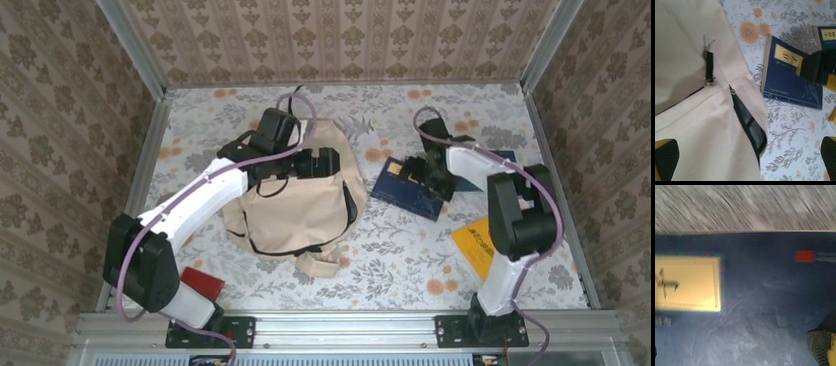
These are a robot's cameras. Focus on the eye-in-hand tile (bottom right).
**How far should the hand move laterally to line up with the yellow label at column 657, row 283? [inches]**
Left by 1.9 inches.

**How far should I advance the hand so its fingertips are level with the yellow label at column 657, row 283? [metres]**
About 0.025 metres.

